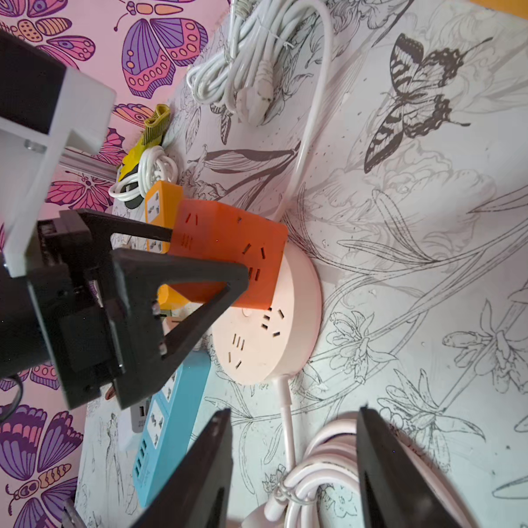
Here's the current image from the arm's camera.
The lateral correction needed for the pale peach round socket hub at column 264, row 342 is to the left.
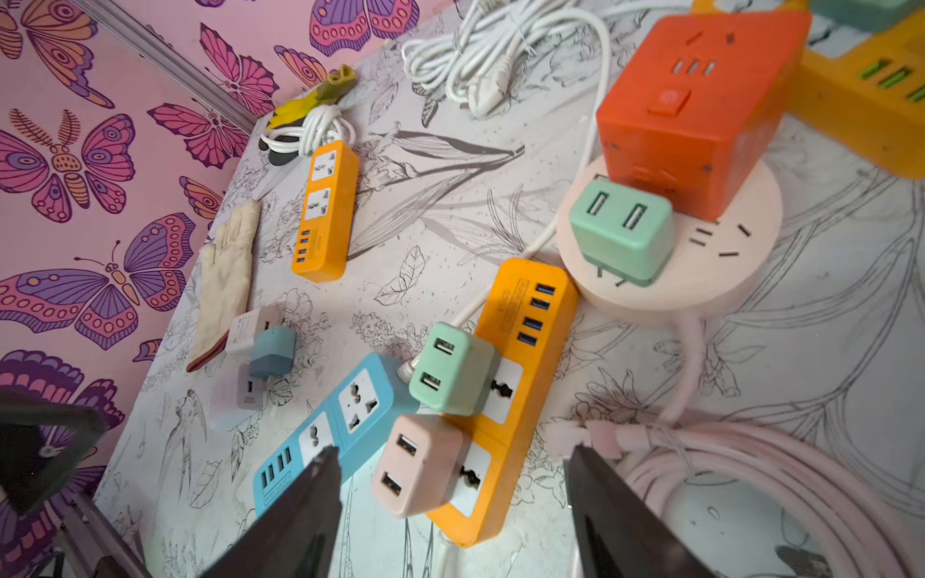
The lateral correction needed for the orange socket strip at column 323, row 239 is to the left.
